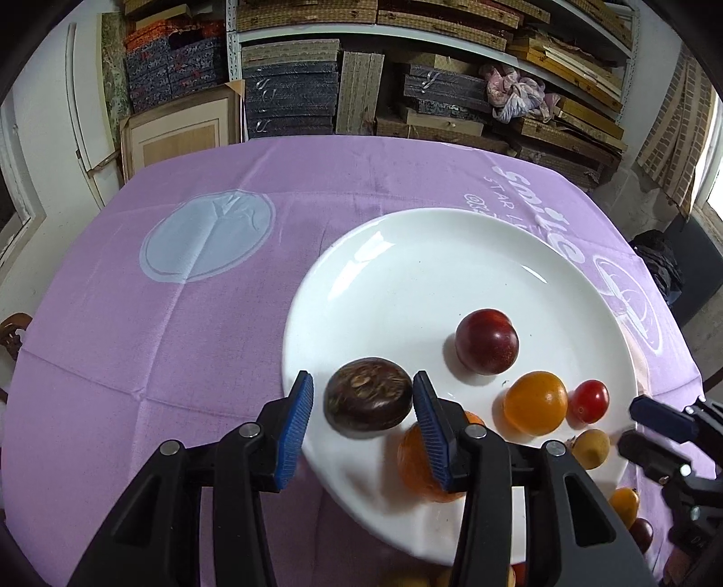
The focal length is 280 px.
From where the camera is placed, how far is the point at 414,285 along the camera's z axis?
20.4 cm

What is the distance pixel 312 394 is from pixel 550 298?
8.32 inches

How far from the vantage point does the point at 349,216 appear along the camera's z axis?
270 mm

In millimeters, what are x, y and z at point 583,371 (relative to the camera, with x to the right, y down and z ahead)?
(174, 51, 165)

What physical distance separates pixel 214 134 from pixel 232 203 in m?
0.912

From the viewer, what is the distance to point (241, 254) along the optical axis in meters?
0.228

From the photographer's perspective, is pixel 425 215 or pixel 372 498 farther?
pixel 425 215

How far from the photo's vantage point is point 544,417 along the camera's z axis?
12.0 centimetres

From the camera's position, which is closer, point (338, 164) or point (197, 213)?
point (197, 213)

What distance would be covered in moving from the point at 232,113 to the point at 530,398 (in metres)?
1.209

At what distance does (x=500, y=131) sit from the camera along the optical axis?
0.960 meters

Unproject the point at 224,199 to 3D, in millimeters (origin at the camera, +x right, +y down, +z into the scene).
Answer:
(-166, -130, 288)

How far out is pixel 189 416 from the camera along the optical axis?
0.140 metres

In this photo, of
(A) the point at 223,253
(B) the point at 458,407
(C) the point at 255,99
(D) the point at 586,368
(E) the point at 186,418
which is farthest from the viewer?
(C) the point at 255,99

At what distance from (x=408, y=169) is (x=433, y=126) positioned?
0.862 m

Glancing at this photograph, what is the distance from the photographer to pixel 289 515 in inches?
4.44

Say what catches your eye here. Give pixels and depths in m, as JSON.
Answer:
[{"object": "white plate", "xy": [407, 253], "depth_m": 0.214}, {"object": "dark plum", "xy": [487, 341], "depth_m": 0.141}, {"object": "dark brown fruit", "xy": [368, 398], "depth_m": 0.115}, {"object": "orange fruit", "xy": [536, 403], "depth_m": 0.122}, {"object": "red tomato", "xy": [589, 401], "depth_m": 0.127}]

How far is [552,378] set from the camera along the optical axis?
12.4 centimetres
